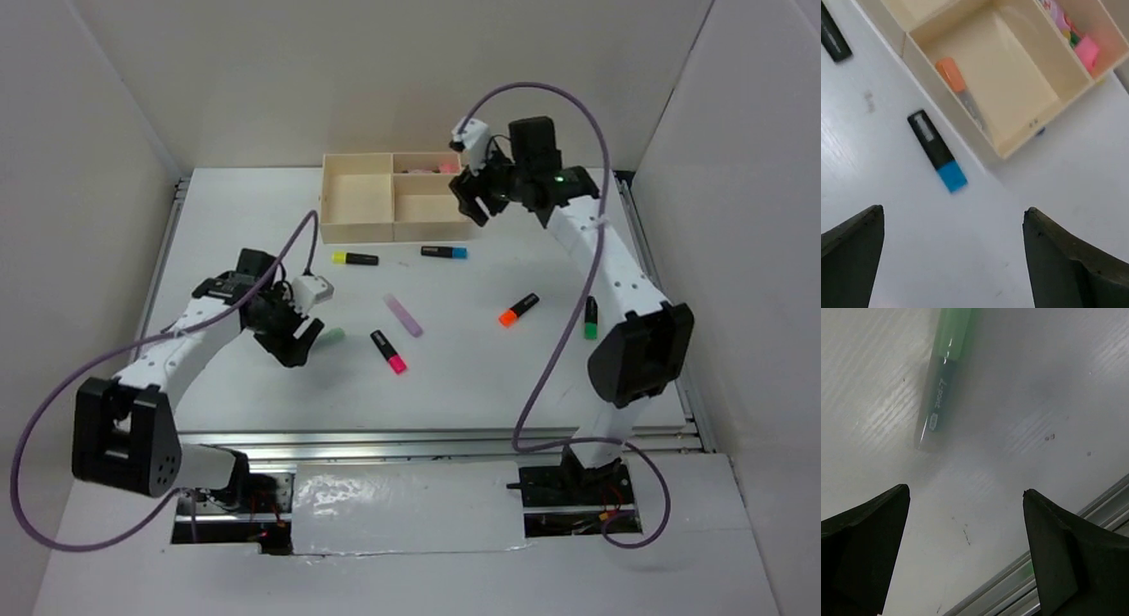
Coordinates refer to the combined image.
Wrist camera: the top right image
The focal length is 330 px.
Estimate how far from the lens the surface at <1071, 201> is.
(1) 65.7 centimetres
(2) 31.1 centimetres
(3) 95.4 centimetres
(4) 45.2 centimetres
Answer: 4
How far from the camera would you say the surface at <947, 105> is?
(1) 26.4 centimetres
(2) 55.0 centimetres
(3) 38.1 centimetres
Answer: 3
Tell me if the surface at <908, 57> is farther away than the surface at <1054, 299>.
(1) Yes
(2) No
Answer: 1
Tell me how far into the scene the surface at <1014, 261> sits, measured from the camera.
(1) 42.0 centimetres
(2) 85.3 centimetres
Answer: 1
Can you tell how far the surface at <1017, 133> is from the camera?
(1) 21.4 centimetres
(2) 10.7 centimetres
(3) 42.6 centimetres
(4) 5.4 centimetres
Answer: 3
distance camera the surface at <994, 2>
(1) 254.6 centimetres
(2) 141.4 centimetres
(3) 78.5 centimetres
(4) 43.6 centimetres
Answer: 4
